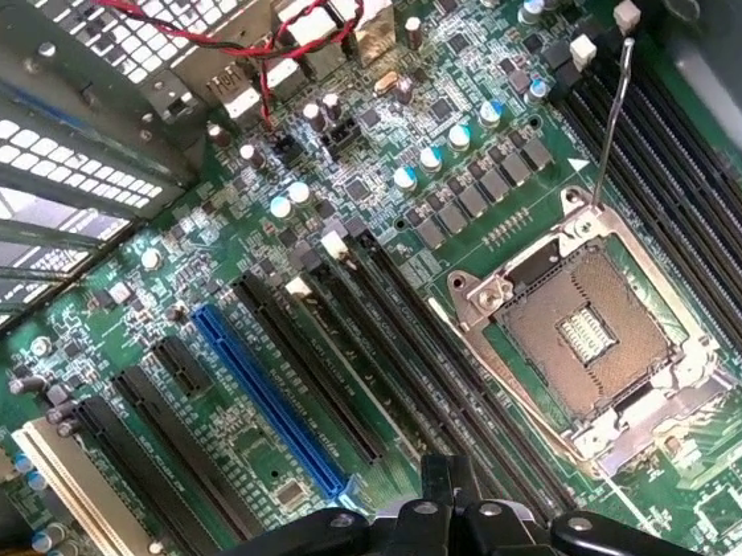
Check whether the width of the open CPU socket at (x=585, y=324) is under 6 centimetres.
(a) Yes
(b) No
b
